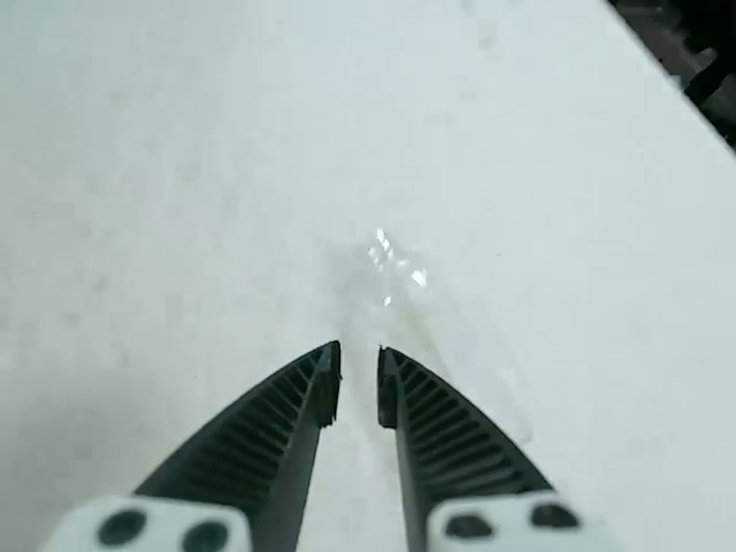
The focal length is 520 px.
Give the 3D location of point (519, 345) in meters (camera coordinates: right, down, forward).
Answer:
(0.075, 0.036, 0.273)

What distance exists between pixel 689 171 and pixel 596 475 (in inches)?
10.22

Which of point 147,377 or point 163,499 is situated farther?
point 147,377

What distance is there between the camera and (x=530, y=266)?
11.89 inches

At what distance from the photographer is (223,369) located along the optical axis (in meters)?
0.23

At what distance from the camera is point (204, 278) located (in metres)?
0.24

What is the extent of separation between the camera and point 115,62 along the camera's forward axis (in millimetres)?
301

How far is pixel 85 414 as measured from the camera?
7.99 inches

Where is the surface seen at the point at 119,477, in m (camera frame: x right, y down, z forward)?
(-0.098, 0.076, 0.196)

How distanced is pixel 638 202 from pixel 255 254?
263mm

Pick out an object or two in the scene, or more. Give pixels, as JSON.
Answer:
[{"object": "clear bottle", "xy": [426, 311]}]

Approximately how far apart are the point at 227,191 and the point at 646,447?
25.4 cm

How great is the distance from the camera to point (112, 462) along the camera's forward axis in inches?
7.80

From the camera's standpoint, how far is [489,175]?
0.33 m

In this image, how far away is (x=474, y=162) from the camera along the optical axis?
333 millimetres

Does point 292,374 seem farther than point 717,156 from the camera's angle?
No

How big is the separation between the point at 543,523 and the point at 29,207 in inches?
10.10

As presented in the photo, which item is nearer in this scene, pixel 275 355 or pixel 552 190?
pixel 275 355
